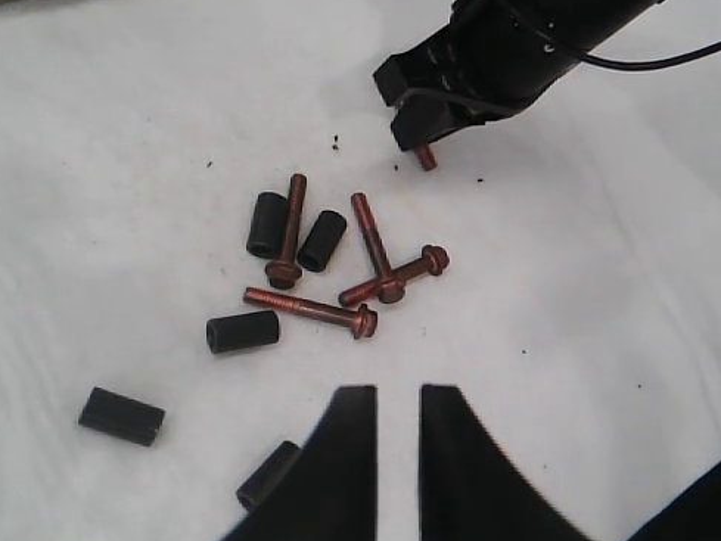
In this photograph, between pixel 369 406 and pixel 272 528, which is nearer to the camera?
pixel 272 528

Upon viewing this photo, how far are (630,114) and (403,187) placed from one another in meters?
0.231

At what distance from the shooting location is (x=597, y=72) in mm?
572

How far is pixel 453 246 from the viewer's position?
454 mm

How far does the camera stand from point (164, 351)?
364 mm

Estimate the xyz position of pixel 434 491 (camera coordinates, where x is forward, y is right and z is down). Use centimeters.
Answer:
(9.5, 1.0, 2.9)

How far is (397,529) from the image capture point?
374 mm

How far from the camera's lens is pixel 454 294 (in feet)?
1.446

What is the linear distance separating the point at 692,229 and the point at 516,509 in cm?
52.5

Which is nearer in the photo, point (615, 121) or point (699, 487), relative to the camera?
point (699, 487)

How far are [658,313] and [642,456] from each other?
0.104 meters

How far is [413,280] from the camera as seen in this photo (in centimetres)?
43.3

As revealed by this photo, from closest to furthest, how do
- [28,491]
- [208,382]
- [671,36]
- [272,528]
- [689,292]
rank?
[272,528]
[28,491]
[208,382]
[689,292]
[671,36]

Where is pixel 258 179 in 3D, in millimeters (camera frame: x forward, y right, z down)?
(419, -58, -53)

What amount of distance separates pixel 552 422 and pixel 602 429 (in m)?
0.037

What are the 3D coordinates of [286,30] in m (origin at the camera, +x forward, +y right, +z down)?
(0.467, -0.047, -0.155)

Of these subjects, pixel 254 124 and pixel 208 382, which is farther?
pixel 254 124

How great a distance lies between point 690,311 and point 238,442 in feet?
1.100

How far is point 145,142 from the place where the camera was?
1.313ft

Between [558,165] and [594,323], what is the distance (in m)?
0.119

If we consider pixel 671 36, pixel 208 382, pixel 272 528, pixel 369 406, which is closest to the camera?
pixel 272 528

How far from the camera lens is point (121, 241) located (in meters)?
0.376

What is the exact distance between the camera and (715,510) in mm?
453
